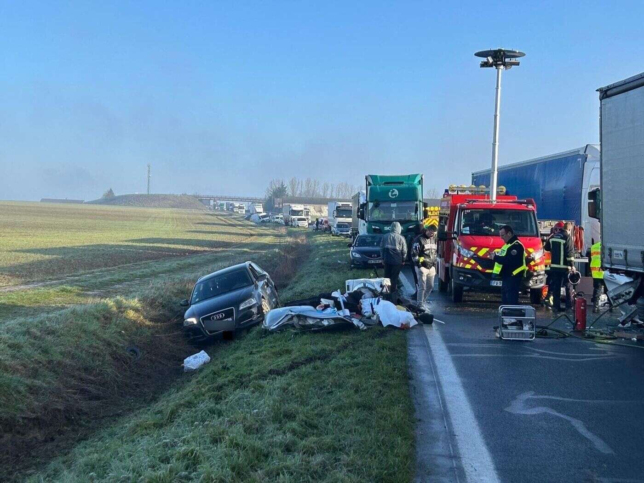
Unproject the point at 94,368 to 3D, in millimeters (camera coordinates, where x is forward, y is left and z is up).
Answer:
(10688, 3863, -2156)

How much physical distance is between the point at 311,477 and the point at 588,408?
3.50 meters

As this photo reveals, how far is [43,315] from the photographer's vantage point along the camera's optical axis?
12641 millimetres

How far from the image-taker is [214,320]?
1301 cm

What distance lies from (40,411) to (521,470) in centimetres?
657

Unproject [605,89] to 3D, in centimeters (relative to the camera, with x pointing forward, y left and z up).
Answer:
(962, -432, 232)

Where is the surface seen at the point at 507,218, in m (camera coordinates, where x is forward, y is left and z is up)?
(15.20, -4.47, 0.55)

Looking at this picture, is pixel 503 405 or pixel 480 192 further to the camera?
pixel 480 192

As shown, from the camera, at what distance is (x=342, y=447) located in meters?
5.37

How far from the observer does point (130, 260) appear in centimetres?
3209

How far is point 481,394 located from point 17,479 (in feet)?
17.1

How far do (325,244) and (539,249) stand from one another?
90.0ft

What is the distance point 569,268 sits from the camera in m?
13.7

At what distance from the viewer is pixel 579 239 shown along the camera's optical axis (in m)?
17.3

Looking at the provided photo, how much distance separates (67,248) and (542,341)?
3414 cm

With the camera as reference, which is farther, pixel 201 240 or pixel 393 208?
pixel 201 240

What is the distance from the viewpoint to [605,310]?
12.5 metres

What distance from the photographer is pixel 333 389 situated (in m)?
7.20

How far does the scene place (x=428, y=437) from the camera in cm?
593

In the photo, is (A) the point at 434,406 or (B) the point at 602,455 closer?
(B) the point at 602,455

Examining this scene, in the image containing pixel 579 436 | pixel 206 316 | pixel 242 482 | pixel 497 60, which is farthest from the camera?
pixel 497 60

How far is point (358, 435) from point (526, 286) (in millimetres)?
9268

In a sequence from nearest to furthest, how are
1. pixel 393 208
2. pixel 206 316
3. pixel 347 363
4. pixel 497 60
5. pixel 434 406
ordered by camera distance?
pixel 434 406 → pixel 347 363 → pixel 206 316 → pixel 497 60 → pixel 393 208
